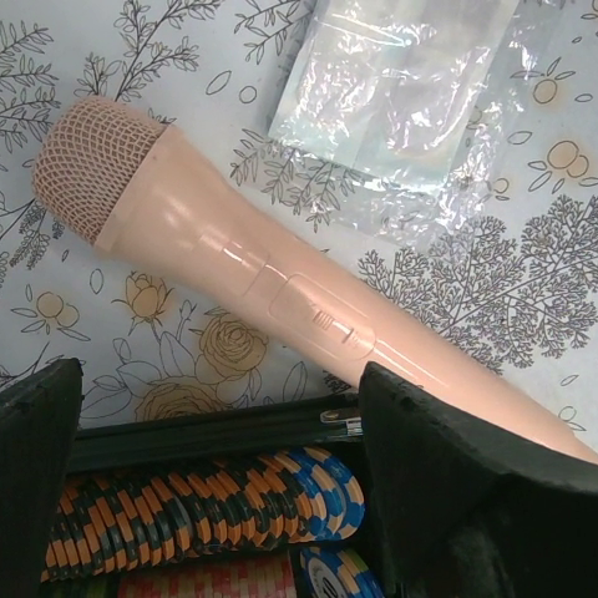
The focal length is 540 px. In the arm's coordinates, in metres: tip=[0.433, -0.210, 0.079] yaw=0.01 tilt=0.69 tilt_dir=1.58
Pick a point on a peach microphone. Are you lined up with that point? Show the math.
Peach microphone: pixel (123, 180)
Going straight down, the gripper lands at: (218, 322)
Gap right in the image ~ -0.026 m
Gap up in the image ~ 0.052 m
Image right, in the arm's axes = (cos(yaw), sin(yaw)) = (cos(0.01), sin(0.01)) = (1.000, 0.010)
Image up, in the arm's axes = (-sin(yaw), cos(yaw)) = (-0.010, 1.000)
Move = gap right * image right + gap up * image up = -0.026 * (1.000, 0.010) + 0.052 * (-0.010, 1.000) = (-0.027, 0.052) m
Target = tip + move = (0.433, -0.210) + (-0.027, 0.052) = (0.406, -0.158) m
Length of the move = sqrt((-0.027)**2 + 0.052**2) = 0.059 m
Lined up (within 0.02 m)? 0.059 >= 0.02, so no
